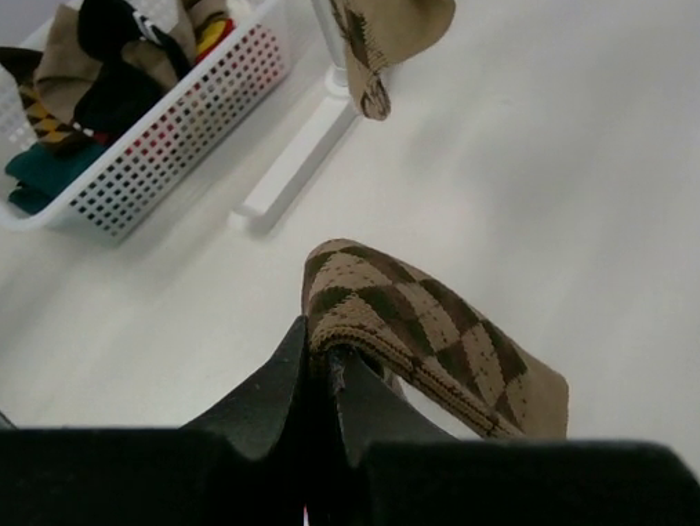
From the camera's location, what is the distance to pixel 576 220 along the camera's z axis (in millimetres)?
403

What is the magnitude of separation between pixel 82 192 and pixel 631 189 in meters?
0.43

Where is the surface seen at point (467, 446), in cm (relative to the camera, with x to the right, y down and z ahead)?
(0.7, 1.2, 3.4)

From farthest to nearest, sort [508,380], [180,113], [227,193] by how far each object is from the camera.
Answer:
[227,193] > [180,113] > [508,380]

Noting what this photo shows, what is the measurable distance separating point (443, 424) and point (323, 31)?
1.101ft

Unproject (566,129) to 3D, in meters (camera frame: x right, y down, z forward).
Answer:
(0.177, -0.110, 0.444)

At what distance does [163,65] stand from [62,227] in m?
0.20

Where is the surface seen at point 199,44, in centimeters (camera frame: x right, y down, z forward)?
(-15.4, -22.3, 54.0)

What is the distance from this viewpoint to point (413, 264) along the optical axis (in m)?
0.42

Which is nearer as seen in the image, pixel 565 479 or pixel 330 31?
pixel 565 479

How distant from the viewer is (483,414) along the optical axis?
0.464 feet

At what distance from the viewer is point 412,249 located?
0.43 metres

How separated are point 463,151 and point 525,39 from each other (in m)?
0.14

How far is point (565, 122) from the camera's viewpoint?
448mm

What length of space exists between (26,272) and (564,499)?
623mm

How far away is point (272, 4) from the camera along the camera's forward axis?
471mm

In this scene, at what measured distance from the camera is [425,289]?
0.16m

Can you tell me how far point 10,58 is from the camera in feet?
1.80

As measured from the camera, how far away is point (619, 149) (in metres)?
0.42

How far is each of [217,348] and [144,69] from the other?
300mm

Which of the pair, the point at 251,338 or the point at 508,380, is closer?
the point at 508,380

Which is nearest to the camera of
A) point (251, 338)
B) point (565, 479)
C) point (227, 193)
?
point (565, 479)

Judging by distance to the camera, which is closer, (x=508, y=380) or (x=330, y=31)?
(x=508, y=380)
